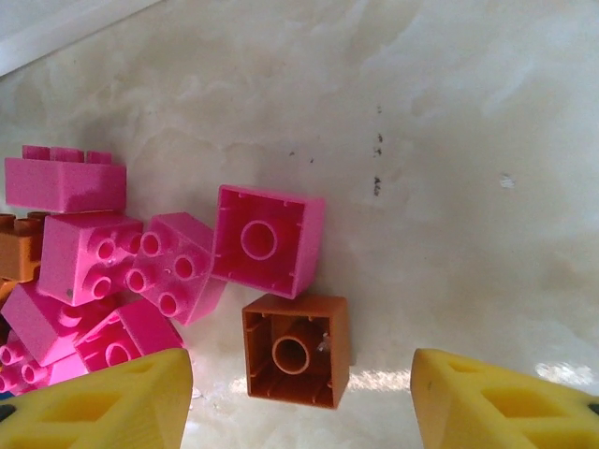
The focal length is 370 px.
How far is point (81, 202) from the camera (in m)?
0.144
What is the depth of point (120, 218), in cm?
15.7
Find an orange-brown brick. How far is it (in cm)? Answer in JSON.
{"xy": [21, 234], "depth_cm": 14.9}
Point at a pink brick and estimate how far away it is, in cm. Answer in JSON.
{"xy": [54, 180], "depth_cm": 13.6}
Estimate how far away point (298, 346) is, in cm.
13.2
